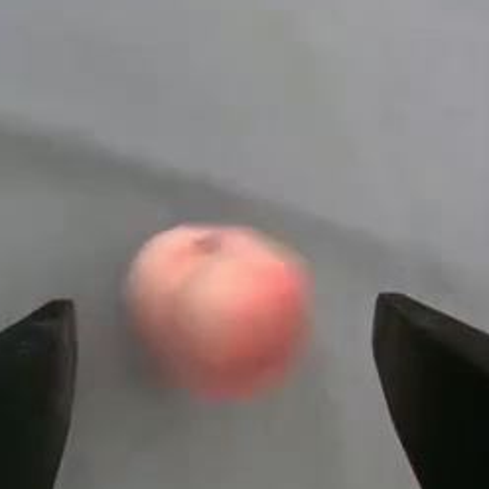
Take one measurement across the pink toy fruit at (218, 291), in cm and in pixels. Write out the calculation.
Actual size ≈ 3.2 cm
Opposite edges: (218, 227), (218, 399)
Size in pixels = 399 - 227 = 172 px
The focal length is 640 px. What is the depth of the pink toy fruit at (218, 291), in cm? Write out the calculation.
Depth = focal length · actual size / size in pixels = 640 · 3.2 / 172 = 11.9 cm
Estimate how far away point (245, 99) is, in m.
0.139
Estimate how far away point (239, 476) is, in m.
0.125
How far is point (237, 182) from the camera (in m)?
0.135
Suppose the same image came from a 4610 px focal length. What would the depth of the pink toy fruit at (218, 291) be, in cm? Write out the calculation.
Depth = focal length · actual size / size in pixels = 4610 · 3.2 / 172 = 85.8 cm
